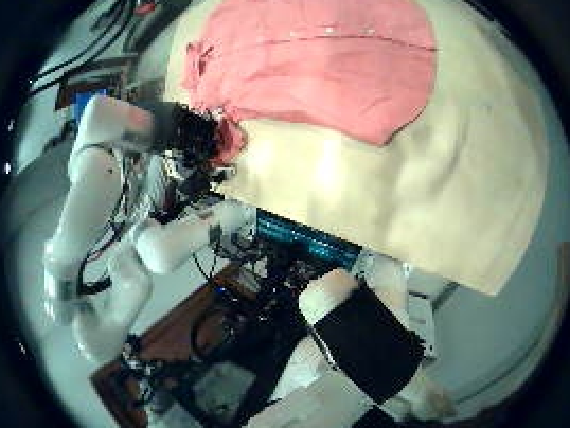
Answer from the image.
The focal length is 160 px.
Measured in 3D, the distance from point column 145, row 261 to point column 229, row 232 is 234mm.
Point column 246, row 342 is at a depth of 499mm.
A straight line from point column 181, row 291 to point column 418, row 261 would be 1782mm long.
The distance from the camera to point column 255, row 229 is 516mm.
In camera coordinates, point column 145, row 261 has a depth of 269mm.
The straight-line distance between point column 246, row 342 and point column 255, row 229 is 449mm.
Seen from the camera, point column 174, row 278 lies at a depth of 1326mm.
